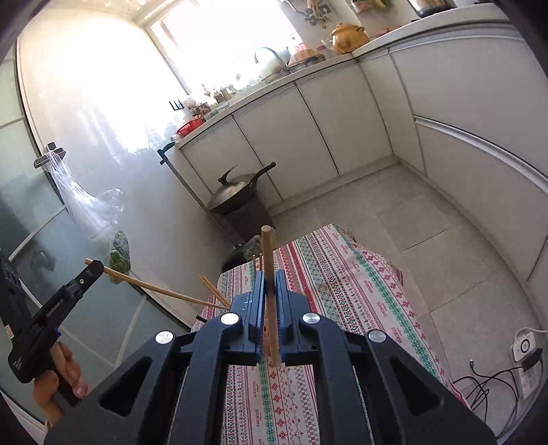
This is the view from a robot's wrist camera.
Quick one: depth of point x=182, y=326, in centimetres?
62.4 centimeters.
Point x=395, y=134: more than 200 centimeters from the lens or not?
No.
depth from camera for point x=355, y=394
(in centimetres)
4.1 centimeters.
Which is nearer to us in this shot, point x=179, y=90 or point x=262, y=405?
Point x=262, y=405.
